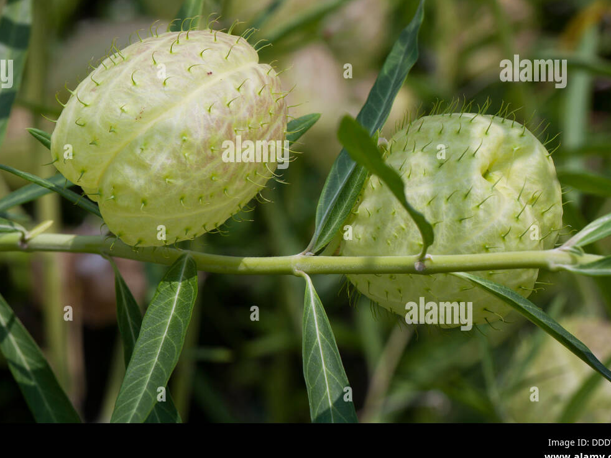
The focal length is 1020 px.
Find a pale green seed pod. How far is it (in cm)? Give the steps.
Pixel: (172, 135)
Opposite edges: (83, 188), (274, 72)
Size in pixels = √((274 - 83)² + (188 - 72)²) = 223 px
Actual size ≈ 5.8 cm
Distance from the camera = focal length × actual size / size in pixels = 1020 × 5.8 / 223 = 26.5 cm
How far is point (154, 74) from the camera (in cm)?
26.4
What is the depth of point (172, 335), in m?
0.271
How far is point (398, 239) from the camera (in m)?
0.280
